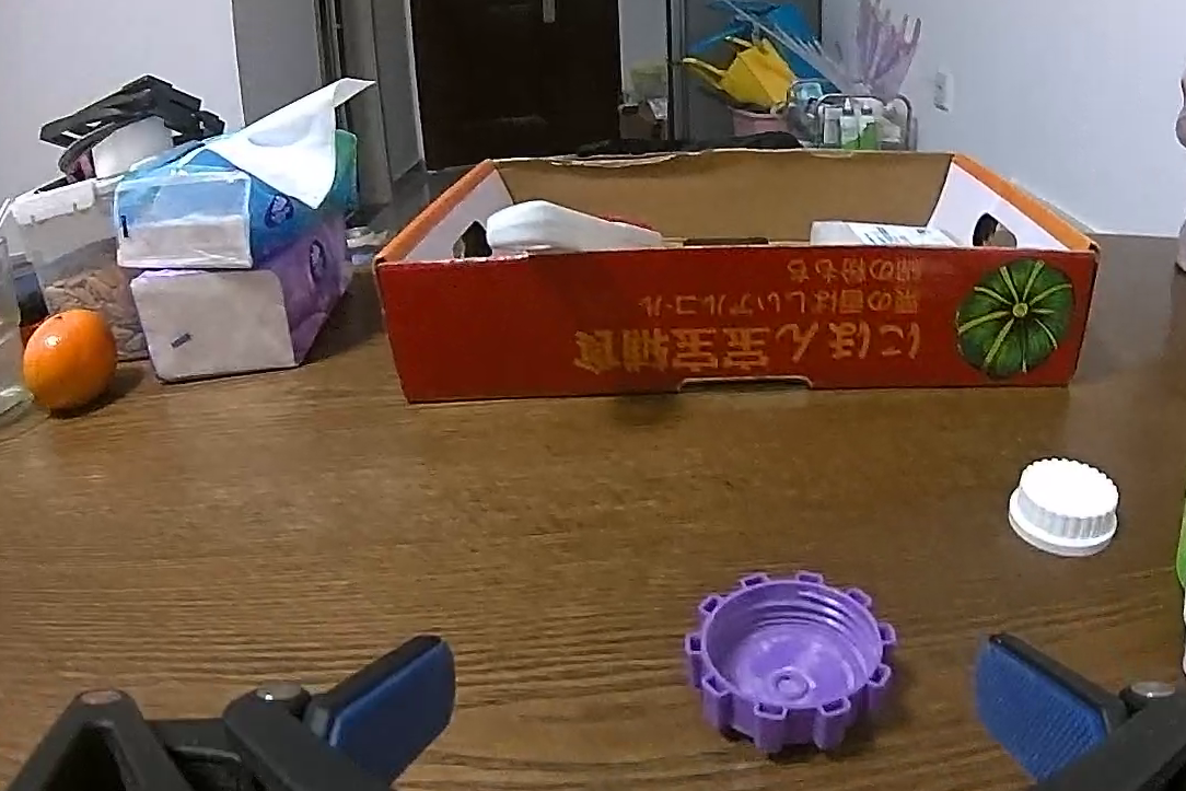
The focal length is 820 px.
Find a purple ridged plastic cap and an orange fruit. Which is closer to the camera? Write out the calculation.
Purple ridged plastic cap: pixel (790, 660), depth ≈ 22.0 cm
Orange fruit: pixel (71, 360), depth ≈ 36.4 cm
Comparison: 22.0 < 36.4
Closer to the camera: purple ridged plastic cap
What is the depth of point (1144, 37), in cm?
95.8
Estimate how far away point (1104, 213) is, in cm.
115.6
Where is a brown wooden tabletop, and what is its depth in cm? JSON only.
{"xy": [286, 522], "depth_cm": 29.1}
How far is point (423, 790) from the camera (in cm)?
18.9
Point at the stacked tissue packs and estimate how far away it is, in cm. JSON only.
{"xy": [229, 246], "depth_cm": 36.9}
